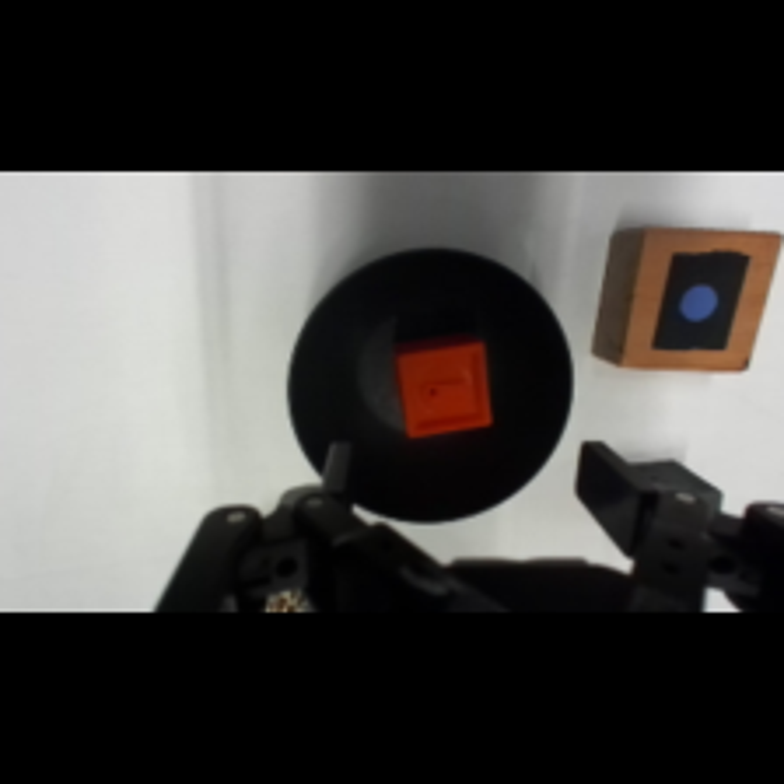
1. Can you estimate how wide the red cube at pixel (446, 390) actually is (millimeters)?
57 mm, roughly.
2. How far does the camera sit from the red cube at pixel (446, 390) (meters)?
About 0.27 m.
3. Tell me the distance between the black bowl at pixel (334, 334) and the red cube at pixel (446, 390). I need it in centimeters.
Just about 8 cm.
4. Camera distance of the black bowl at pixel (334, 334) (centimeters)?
Roughly 28 cm.
